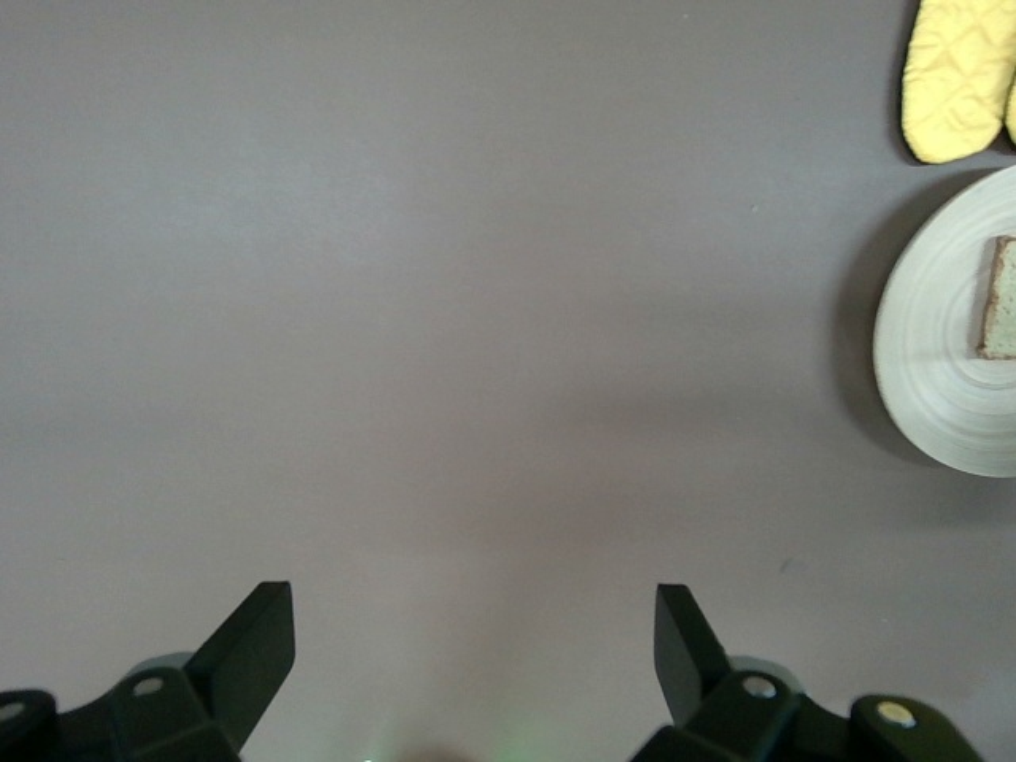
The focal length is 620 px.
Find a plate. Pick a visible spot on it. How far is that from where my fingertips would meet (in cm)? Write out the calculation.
Where the fingertips would meet: at (474, 620), depth: about 16.4 cm
Plate: at (950, 400), depth: about 60.7 cm
Forward = object depth - fingertip depth = 60.7 - 16.4 = 44.3 cm
Right of the fingertips: about 44.5 cm
Down from the fingertips: about -4.9 cm
Distance = sqrt(forward^2 + right^2 + down^2) = sqrt(44.3^2 + 44.5^2 + (-4.9)^2) = 63.0 cm
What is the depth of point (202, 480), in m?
0.622
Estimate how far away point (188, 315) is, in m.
0.585
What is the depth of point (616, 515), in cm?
64.4
